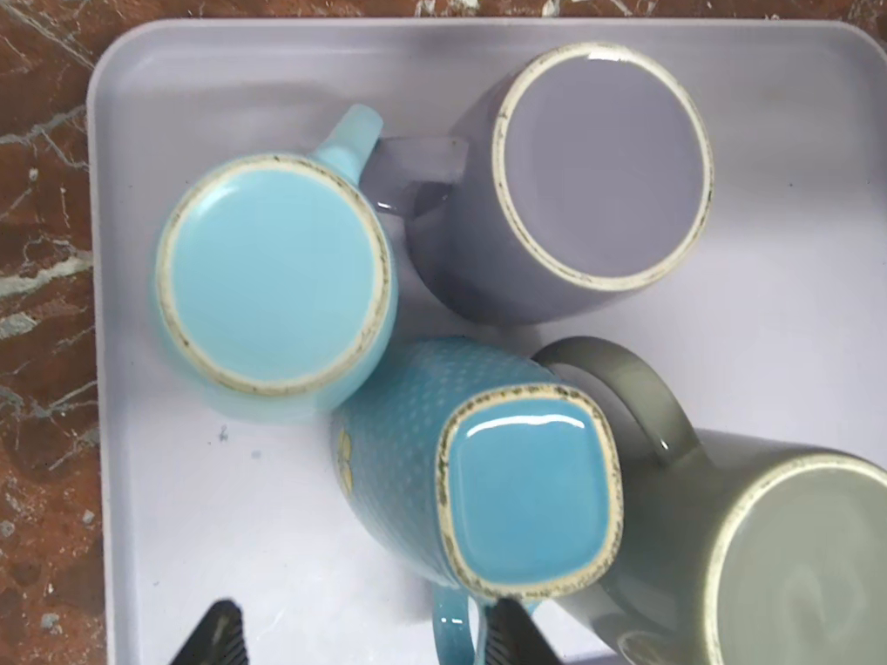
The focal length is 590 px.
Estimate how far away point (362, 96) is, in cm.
26.2
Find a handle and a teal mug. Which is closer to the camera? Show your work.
Handle: at (591, 355), depth ~ 19.4 cm
Teal mug: at (272, 264), depth ~ 14.6 cm
Compare the depths: 14.6 < 19.4
Answer: teal mug
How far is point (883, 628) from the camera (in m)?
0.151
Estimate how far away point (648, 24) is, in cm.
27.3
